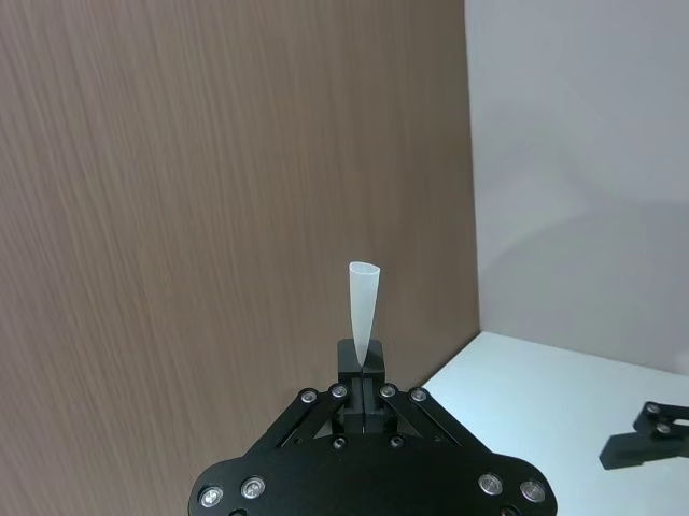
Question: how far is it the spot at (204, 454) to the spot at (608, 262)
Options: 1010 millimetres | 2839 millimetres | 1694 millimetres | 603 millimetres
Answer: 603 millimetres

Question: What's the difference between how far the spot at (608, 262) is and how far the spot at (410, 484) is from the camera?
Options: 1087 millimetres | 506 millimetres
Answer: 506 millimetres

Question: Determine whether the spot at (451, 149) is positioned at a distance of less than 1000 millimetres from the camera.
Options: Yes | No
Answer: Yes

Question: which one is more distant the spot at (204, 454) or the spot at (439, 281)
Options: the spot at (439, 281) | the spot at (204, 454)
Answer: the spot at (439, 281)

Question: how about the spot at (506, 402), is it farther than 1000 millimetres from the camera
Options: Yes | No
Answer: No

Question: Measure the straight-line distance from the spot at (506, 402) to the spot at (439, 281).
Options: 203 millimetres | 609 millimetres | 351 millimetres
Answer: 203 millimetres

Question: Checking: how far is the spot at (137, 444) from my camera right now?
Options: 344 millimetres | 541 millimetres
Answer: 344 millimetres

